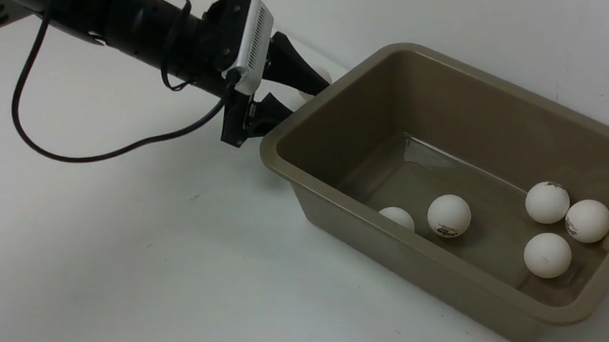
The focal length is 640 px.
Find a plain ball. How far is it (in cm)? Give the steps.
Position in the image: (546, 196)
Opposite edges: (525, 202), (569, 202)
Size in the image = 569 - 525 = 44 px
Physical size ≈ 4.0 cm
Distance = focal length · physical size / size in the image = 640 · 4.0 / 44 = 58.2 cm
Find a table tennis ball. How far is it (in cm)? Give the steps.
Position in the image: (448, 210)
Opposite edges: (427, 216), (471, 216)
Size in the image = 471 - 427 = 44 px
Physical size ≈ 4.0 cm
Distance = focal length · physical size / size in the image = 640 · 4.0 / 44 = 58.2 cm
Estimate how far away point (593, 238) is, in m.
0.58
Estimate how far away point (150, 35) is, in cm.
53.2
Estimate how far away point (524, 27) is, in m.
0.59
